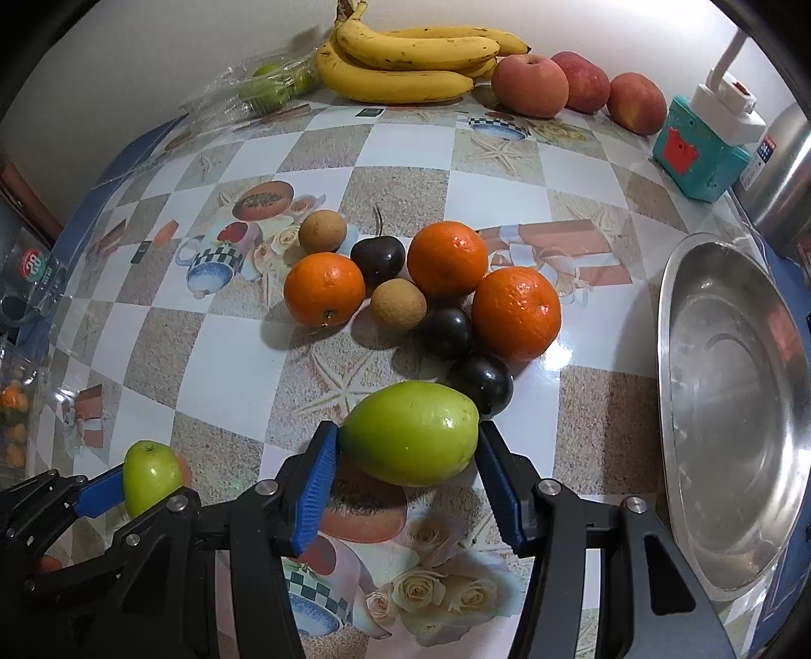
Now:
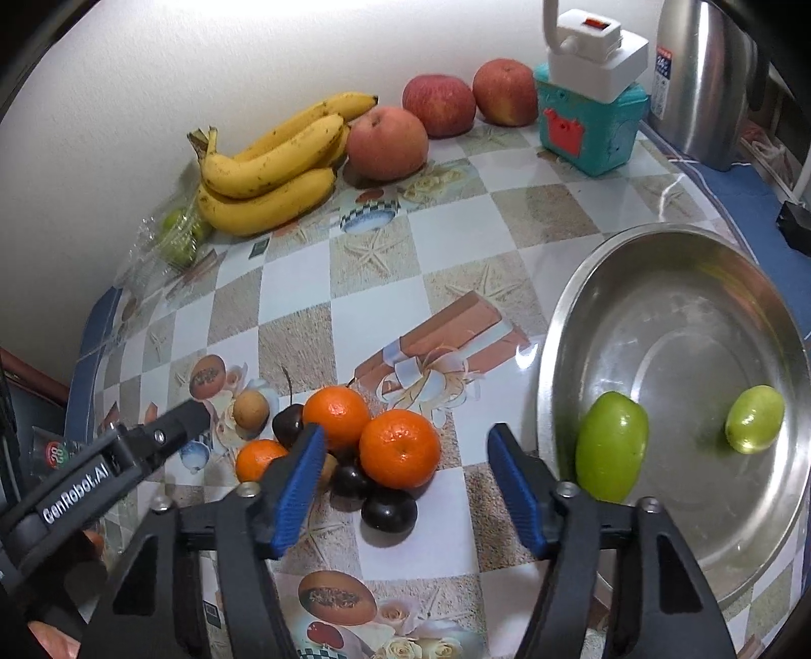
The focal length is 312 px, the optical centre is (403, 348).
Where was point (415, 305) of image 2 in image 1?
[536, 207]
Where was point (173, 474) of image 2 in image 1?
[166, 295]
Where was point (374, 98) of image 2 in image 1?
[527, 48]
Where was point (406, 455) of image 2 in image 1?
[545, 308]
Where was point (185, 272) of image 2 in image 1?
[266, 116]
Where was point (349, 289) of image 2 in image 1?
[473, 169]
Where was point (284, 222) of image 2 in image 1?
[404, 103]
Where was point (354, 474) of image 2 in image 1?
[458, 320]
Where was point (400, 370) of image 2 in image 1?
[514, 251]
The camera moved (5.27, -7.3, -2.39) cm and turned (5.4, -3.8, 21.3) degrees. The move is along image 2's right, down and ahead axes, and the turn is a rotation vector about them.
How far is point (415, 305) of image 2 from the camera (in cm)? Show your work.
Same point in image 1: (536, 207)
Lens distortion: too large to triangulate
Estimated depth ≈ 19.7 cm
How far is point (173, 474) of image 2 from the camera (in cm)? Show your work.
Same point in image 1: (166, 295)
Lens distortion: too large to triangulate
Estimated depth ≈ 20.8 cm
